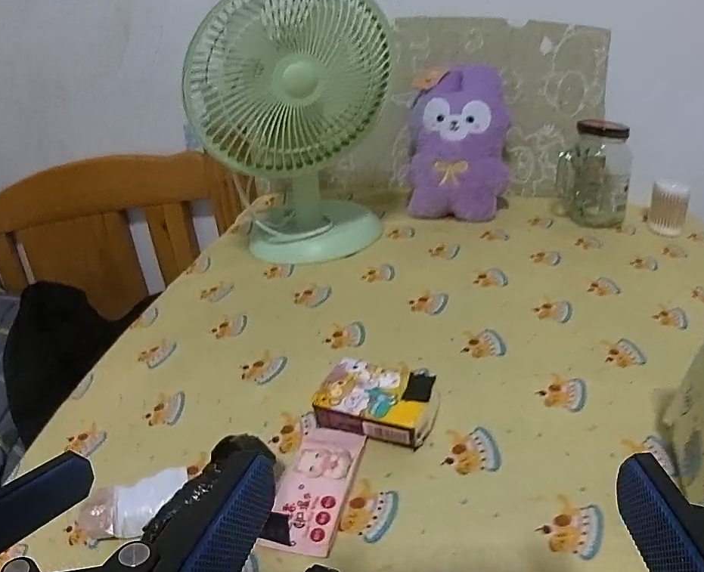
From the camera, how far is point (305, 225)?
58.6 cm

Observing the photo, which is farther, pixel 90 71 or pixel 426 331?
pixel 90 71

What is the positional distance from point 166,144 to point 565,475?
800 millimetres

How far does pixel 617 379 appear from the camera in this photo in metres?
0.305

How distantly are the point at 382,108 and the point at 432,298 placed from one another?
0.700 feet

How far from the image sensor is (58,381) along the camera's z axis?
69.3 centimetres

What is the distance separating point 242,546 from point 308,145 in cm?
41.9

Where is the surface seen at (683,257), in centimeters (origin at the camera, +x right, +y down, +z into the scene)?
(40.7, -4.6, 47.4)

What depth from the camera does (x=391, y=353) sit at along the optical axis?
37.3 cm

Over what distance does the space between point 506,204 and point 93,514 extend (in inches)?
25.01

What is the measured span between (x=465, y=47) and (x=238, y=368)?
0.534 metres

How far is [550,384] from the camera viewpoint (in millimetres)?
315

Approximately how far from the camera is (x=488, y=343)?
0.368 m

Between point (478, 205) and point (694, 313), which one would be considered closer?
point (694, 313)

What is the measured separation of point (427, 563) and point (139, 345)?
0.344 metres

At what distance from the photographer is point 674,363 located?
0.310 m

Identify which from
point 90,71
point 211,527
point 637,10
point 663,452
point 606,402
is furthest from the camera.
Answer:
point 90,71

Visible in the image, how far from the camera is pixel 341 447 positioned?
281 mm

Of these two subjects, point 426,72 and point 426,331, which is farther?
point 426,72

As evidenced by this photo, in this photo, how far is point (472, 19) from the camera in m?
0.580

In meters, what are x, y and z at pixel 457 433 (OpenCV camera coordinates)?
(0.067, 0.096, 0.287)

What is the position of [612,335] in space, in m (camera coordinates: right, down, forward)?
(0.223, 0.040, 0.355)

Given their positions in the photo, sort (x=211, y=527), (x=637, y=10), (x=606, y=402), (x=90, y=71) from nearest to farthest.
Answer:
(x=211, y=527) → (x=606, y=402) → (x=637, y=10) → (x=90, y=71)
